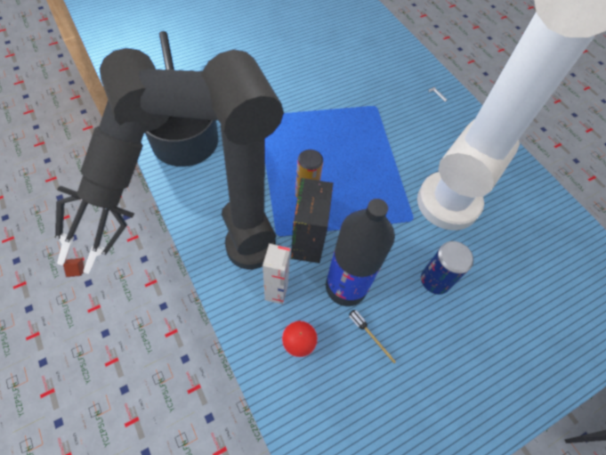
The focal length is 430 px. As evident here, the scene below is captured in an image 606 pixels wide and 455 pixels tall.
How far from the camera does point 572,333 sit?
34.18 inches

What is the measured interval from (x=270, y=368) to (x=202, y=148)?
51.4 centimetres

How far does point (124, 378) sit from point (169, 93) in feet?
4.513

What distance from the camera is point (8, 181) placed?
1.995 m

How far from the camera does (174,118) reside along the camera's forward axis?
3.539 feet

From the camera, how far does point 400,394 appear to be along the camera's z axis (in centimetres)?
79.0

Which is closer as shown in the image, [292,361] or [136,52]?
[136,52]

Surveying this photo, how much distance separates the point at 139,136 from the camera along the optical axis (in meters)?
0.629

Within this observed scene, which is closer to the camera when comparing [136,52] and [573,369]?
[136,52]

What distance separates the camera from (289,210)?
38.13 inches

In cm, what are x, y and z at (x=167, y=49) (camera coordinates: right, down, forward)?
(-33.1, -43.5, 104.2)

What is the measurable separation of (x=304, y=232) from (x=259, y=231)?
85 millimetres

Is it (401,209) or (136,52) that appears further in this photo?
(401,209)

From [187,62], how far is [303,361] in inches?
34.22

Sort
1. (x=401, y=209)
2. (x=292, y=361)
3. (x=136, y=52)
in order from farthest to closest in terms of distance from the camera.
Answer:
(x=401, y=209) > (x=292, y=361) > (x=136, y=52)

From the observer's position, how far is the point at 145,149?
3.386 ft

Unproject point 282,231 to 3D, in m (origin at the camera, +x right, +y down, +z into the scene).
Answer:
(-0.046, 0.008, 0.942)

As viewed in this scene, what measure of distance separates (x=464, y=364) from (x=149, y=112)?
714 millimetres

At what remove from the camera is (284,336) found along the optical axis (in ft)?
2.574

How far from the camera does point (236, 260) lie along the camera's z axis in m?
0.868

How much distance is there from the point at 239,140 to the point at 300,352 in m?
0.411

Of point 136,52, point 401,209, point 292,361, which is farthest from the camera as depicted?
point 401,209

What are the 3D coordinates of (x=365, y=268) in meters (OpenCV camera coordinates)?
(0.102, 0.067, 0.700)
